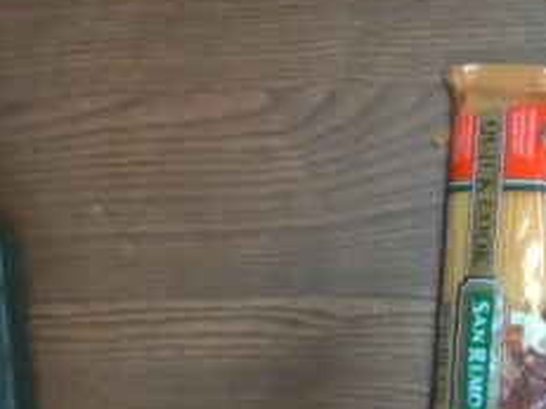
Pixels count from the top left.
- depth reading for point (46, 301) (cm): 48
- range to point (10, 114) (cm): 51
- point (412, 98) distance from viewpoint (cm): 45
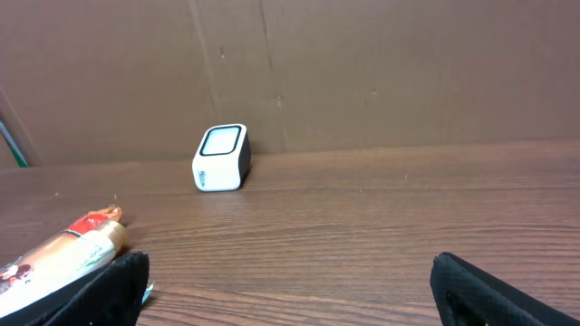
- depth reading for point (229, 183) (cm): 53
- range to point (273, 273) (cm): 34
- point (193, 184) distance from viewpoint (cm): 59
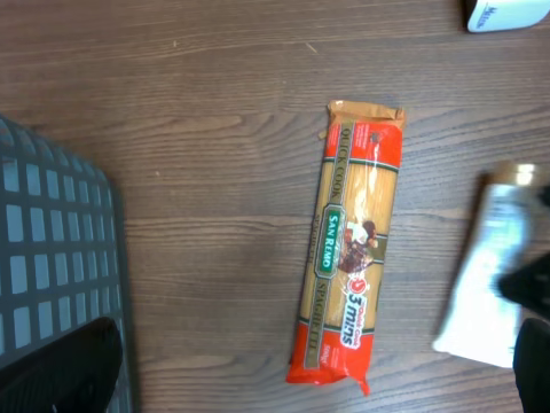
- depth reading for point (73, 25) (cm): 51
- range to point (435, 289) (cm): 41
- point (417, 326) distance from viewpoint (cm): 41
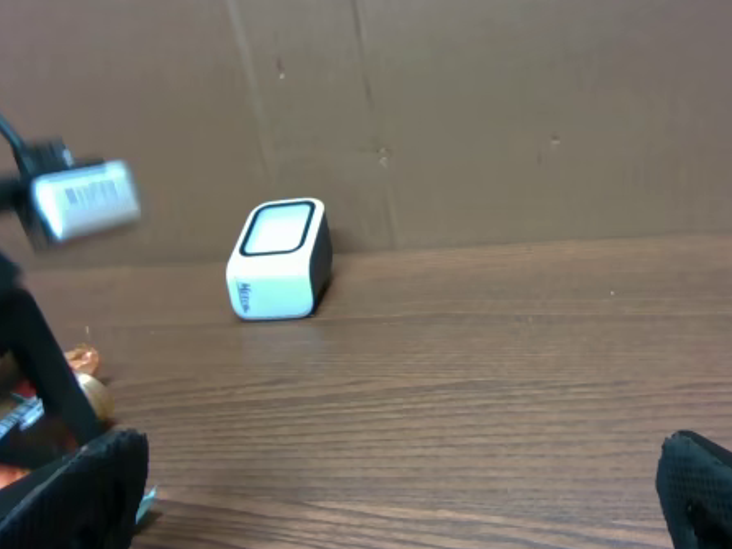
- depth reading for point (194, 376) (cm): 49
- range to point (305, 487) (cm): 34
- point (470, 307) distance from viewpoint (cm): 50
